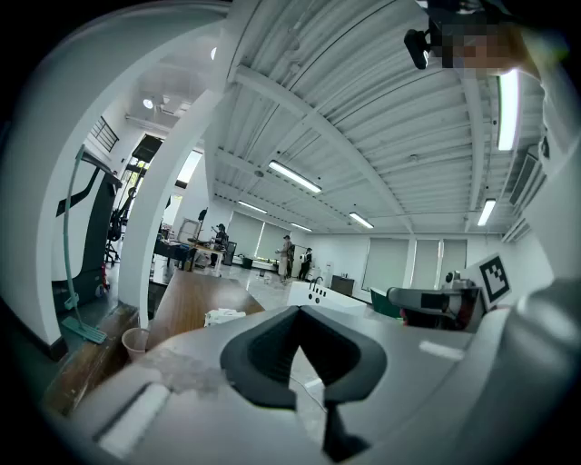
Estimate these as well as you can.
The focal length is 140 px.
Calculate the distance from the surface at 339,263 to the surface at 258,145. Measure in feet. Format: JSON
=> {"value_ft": 16.2}
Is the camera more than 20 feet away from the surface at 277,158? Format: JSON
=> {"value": false}
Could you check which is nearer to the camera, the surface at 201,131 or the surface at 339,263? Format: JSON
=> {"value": "surface at 201,131"}
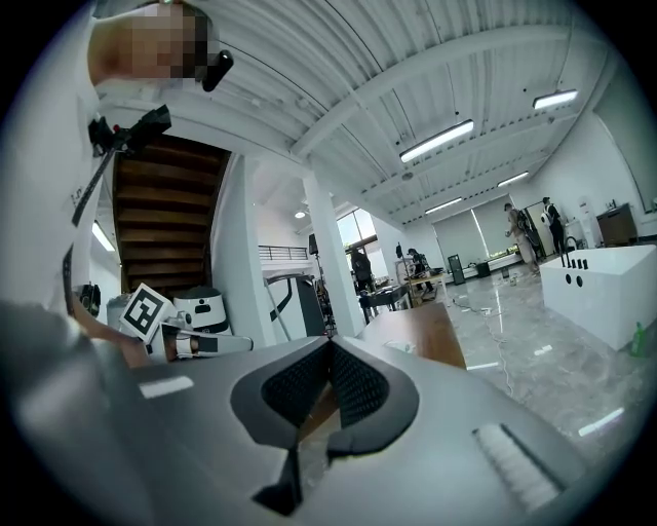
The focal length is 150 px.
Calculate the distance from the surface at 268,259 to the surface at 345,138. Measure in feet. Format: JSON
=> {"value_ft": 22.3}
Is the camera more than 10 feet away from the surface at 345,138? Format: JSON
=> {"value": false}
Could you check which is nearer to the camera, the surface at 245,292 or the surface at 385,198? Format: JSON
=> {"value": "surface at 245,292"}
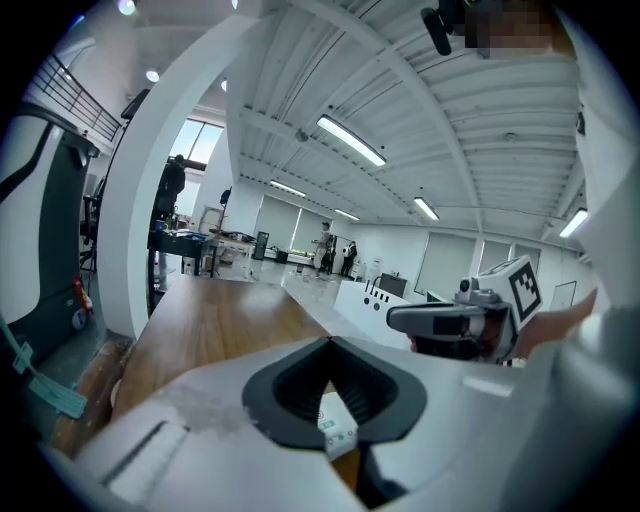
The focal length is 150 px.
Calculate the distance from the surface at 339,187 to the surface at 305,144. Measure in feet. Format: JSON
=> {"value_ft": 6.7}
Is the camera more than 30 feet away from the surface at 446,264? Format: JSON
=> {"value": false}
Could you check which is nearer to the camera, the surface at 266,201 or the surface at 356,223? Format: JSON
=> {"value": "surface at 266,201"}
